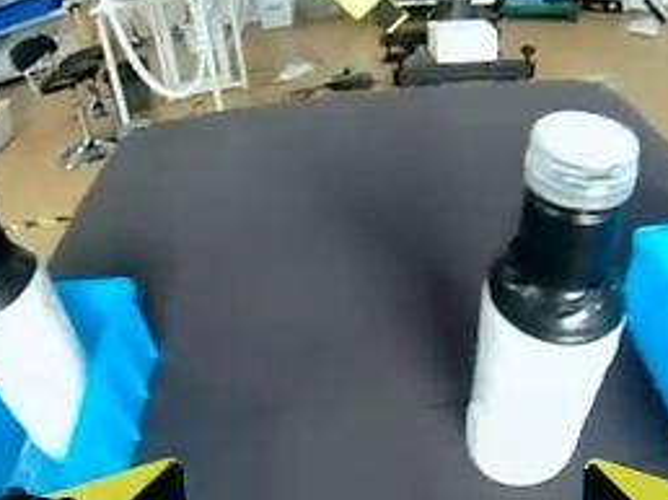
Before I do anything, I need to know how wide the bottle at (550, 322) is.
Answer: That'd be about 0.057m.
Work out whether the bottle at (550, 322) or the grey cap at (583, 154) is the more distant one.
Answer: The bottle is more distant.
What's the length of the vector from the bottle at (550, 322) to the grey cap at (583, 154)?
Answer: It's about 0.067m.
